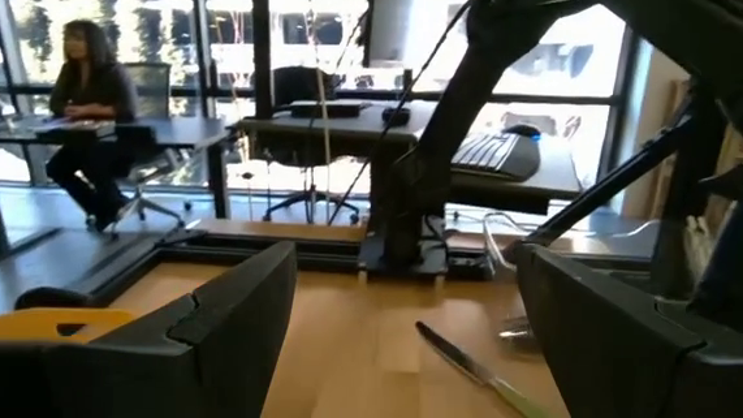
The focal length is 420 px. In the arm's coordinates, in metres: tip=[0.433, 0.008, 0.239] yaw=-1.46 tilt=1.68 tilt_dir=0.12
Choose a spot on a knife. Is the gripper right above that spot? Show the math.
Knife: at (448, 350)
Spot straight below the gripper: below the image
Offset right in the image ≈ 0.084 m
Offset up in the image ≈ 0.295 m
Image right, in the arm's axes = (cos(yaw), sin(yaw)) = (cos(-1.46), sin(-1.46)) = (0.111, -0.994)
Image up, in the arm's axes = (-sin(yaw), cos(yaw)) = (0.994, 0.111)
Move = offset right × image right + offset up × image up = 0.084 × (0.111, -0.994) + 0.295 × (0.994, 0.111) = (0.303, -0.051) m
Goal = tip + move = (0.433, 0.008) + (0.303, -0.051) = (0.736, -0.043) m
Length of the move = √(0.303² + (-0.051)²) = 0.307 m
Lined up (within 0.02 m)? 0.307 ≥ 0.02, so no
